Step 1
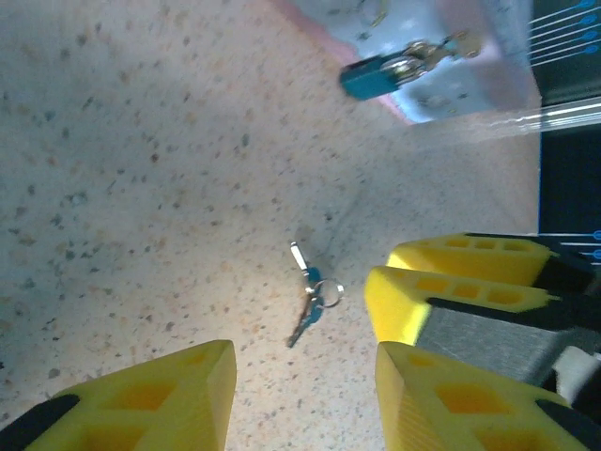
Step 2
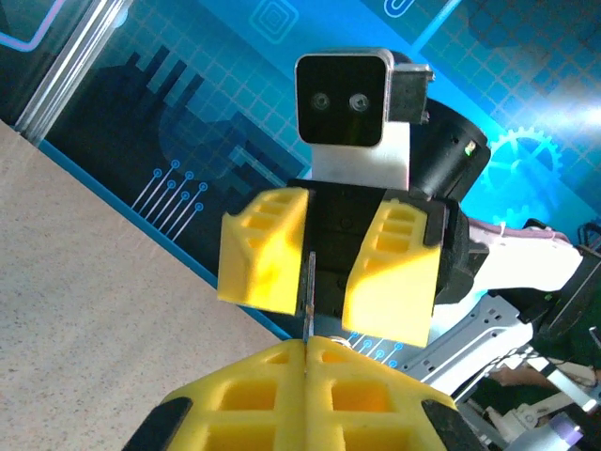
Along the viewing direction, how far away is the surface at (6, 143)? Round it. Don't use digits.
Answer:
Sixty-three centimetres.
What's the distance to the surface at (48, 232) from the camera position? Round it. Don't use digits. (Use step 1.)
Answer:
Ten centimetres.
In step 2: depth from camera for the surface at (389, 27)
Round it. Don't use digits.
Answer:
Sixty-eight centimetres.
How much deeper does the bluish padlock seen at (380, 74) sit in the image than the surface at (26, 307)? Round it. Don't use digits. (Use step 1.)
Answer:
Nine centimetres.
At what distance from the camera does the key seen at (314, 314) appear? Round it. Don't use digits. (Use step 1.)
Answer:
Eighteen centimetres.
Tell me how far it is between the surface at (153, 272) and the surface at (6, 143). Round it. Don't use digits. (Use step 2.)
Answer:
Thirty-four centimetres.
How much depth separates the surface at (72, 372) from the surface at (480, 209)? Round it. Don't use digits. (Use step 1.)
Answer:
Thirty centimetres.
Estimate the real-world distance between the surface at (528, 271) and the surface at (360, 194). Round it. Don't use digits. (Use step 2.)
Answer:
Twenty-eight centimetres.
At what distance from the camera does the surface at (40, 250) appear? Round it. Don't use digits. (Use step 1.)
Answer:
Ten centimetres.
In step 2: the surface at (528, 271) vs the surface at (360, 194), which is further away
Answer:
The surface at (528, 271).
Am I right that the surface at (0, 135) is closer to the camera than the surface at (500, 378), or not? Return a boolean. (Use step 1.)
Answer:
False
